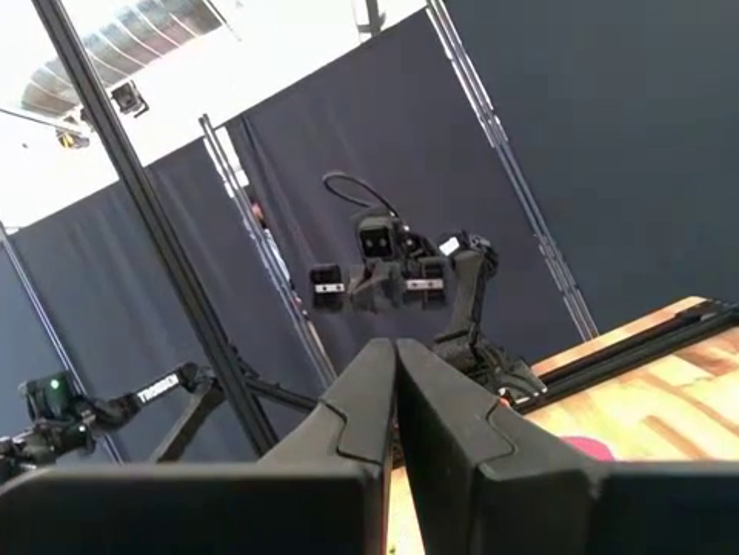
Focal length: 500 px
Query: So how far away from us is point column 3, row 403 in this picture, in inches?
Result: 68.4
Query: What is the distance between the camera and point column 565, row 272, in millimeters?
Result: 1526
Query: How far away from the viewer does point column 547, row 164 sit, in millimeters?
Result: 1507
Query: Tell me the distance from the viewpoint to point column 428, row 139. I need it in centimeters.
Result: 155.3
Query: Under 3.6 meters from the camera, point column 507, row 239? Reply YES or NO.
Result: YES
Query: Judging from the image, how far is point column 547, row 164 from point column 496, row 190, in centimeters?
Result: 16.3
